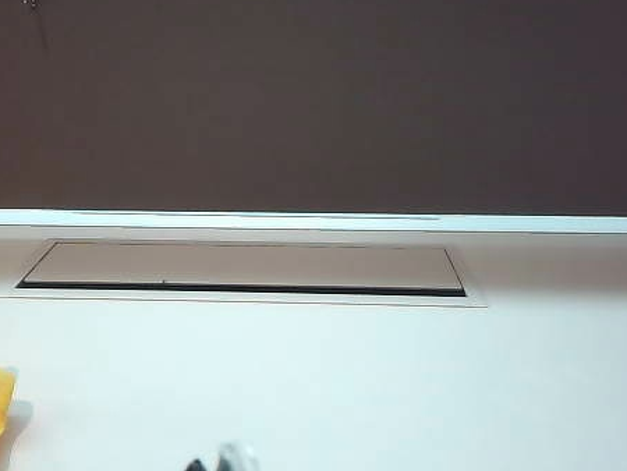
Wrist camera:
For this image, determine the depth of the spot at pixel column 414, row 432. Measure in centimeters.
37.2
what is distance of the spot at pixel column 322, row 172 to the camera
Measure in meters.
0.611
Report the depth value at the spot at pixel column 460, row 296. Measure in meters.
0.525
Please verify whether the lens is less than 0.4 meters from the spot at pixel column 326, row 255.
no
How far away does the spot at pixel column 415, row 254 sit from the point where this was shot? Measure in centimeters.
59.2
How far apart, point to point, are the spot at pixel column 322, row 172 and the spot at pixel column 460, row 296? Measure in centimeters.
17.8
